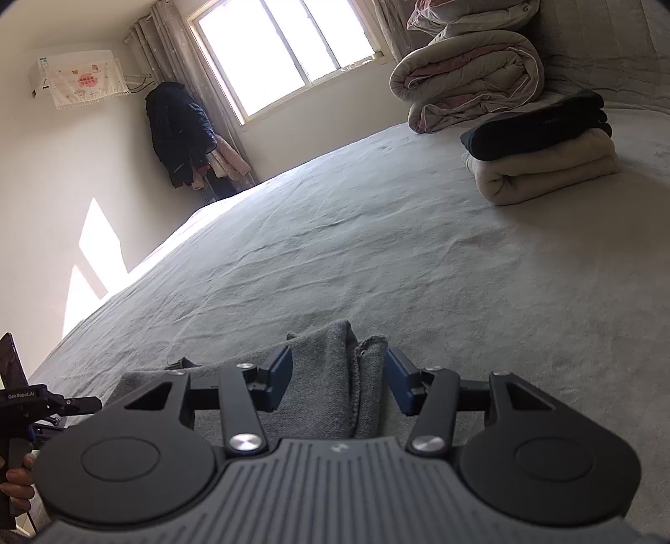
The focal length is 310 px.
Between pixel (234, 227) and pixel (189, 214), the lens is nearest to pixel (234, 227).
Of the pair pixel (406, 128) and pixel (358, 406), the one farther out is pixel (406, 128).
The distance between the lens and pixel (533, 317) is 16.6 cm.
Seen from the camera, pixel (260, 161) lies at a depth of 244.3 cm.
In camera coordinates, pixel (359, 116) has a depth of 212.2 cm.
